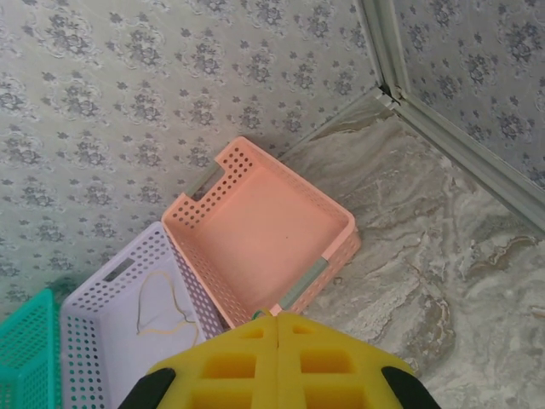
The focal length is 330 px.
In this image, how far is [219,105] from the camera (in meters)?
0.544

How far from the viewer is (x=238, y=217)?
61.5cm

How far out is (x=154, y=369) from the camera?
64 mm

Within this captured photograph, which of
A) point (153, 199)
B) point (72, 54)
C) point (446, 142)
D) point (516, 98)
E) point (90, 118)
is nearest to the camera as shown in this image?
point (516, 98)

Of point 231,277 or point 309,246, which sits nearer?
point 309,246

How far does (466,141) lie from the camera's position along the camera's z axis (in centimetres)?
51.4

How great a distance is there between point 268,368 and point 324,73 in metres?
0.586

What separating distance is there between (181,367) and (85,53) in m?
0.479

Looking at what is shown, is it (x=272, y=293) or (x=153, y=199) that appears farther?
(x=153, y=199)

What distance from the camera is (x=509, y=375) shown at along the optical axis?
1.120ft

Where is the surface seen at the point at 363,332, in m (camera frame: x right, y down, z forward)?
(0.115, 0.164, 0.426)

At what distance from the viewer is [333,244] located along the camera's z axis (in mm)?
413

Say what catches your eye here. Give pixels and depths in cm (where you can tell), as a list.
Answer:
- yellow cable (162, 307)
- purple basket (94, 294): 61.9 cm
- orange basket (341, 223)

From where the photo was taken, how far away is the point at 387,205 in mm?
494

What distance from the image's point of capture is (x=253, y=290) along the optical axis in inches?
20.72

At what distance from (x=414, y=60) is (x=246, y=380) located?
602 mm

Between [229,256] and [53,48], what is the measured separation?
15.18 inches

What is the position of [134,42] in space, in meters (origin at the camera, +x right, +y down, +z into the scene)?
(-0.183, -0.215, 0.436)
